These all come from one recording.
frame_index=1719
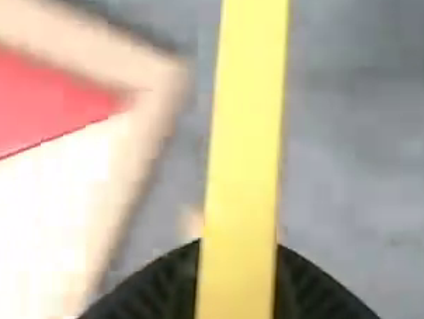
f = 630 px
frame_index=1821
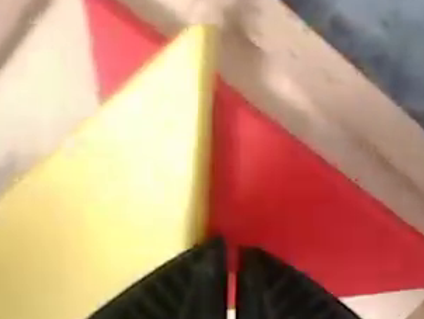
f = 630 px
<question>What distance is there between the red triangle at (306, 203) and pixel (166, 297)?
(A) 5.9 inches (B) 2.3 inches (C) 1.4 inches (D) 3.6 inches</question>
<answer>(C) 1.4 inches</answer>
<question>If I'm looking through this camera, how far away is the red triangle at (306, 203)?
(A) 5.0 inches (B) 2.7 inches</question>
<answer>(A) 5.0 inches</answer>
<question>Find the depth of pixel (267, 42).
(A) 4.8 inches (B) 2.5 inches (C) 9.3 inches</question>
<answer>(A) 4.8 inches</answer>
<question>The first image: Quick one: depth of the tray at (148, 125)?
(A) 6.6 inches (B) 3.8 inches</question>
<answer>(A) 6.6 inches</answer>
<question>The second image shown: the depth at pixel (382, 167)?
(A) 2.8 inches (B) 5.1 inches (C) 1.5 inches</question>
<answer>(B) 5.1 inches</answer>
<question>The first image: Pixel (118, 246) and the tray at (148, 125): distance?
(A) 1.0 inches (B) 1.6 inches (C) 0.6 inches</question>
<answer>(B) 1.6 inches</answer>
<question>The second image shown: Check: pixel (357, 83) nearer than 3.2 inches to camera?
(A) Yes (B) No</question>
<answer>(B) No</answer>
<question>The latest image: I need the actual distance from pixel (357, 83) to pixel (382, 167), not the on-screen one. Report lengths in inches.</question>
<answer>0.8 inches</answer>
